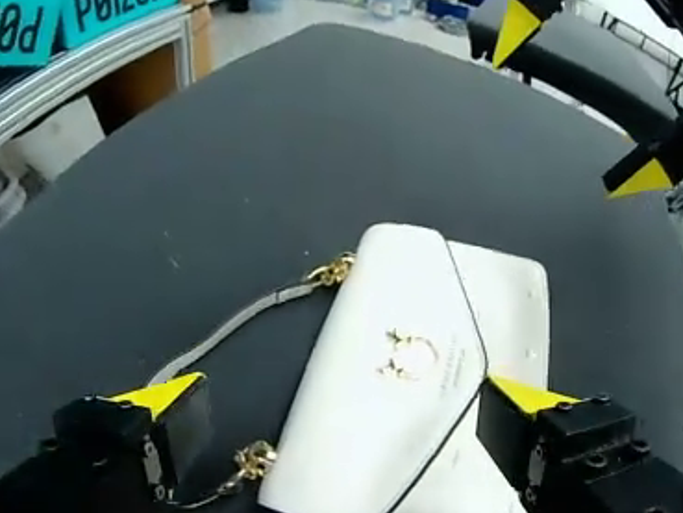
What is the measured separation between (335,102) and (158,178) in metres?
0.246

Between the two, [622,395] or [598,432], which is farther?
[622,395]

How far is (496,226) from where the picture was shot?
1.195 feet

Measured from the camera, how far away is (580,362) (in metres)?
0.277

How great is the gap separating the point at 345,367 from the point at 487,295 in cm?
10.4

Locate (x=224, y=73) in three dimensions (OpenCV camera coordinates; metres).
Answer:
(-0.170, -0.265, 0.507)

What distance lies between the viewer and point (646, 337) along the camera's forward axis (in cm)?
29.7

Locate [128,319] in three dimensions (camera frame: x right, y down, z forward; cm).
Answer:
(-15.6, 4.7, 25.5)

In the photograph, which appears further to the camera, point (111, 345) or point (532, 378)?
point (111, 345)

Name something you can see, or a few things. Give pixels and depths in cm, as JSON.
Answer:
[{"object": "strap", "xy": [230, 325], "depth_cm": 26.1}]

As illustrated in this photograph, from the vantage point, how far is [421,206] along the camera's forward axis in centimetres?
36.8

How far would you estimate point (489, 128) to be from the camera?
48.8cm

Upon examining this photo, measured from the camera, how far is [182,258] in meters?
0.296

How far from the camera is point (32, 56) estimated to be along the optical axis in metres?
0.488

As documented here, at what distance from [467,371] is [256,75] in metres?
0.485

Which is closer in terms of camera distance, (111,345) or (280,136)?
(111,345)

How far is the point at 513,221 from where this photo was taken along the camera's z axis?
1.225ft

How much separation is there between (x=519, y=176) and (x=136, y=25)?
0.848 meters
